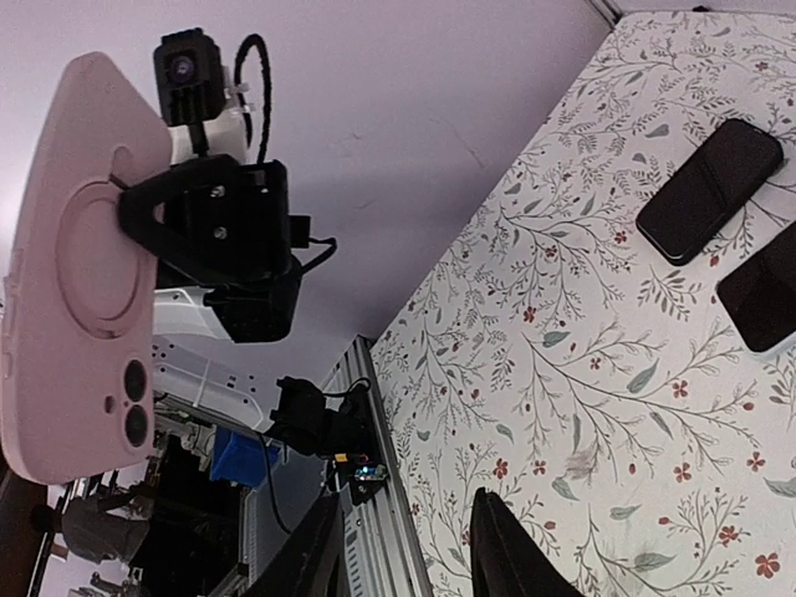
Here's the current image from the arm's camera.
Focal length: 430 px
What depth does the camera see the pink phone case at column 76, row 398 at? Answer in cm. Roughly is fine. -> 10 centimeters.
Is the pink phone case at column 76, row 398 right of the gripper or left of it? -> Left.
